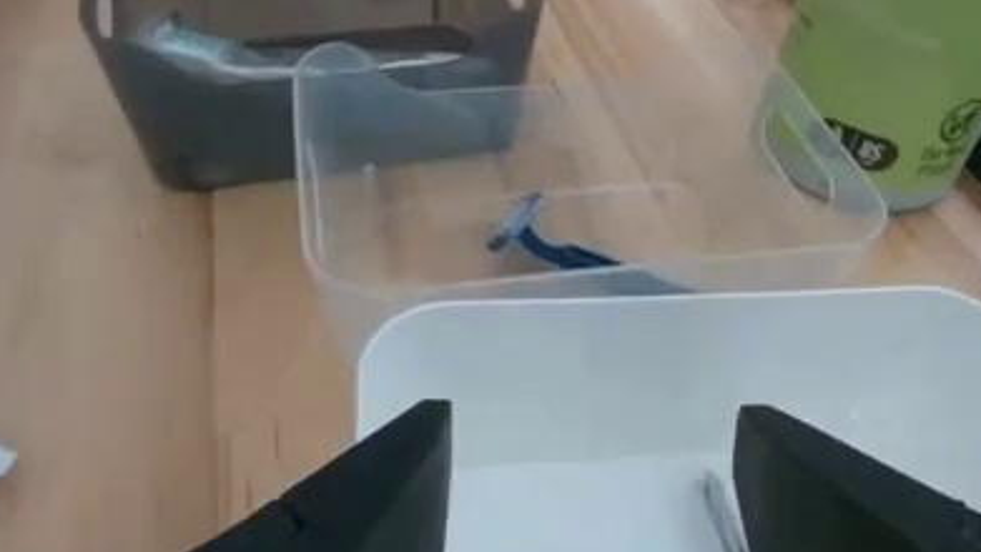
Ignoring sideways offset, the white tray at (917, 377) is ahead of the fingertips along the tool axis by fifteen centimetres.
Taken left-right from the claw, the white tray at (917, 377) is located twelve centimetres to the right.
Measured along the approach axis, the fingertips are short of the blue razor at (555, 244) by twenty-six centimetres.
